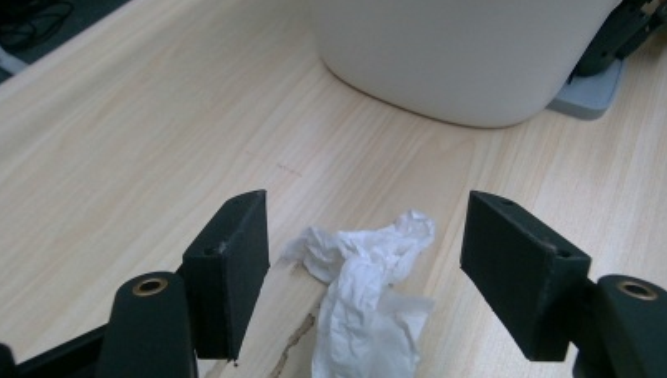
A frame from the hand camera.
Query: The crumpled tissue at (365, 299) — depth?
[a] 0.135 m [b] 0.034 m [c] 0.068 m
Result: a
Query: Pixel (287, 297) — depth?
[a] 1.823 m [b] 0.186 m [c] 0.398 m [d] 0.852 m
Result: b
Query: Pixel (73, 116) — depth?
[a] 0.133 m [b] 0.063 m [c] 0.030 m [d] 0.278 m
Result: d
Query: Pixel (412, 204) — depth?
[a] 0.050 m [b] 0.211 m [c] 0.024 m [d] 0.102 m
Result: b
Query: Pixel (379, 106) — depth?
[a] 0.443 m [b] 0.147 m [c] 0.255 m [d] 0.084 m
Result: c
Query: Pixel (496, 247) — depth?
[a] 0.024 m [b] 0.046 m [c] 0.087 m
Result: c
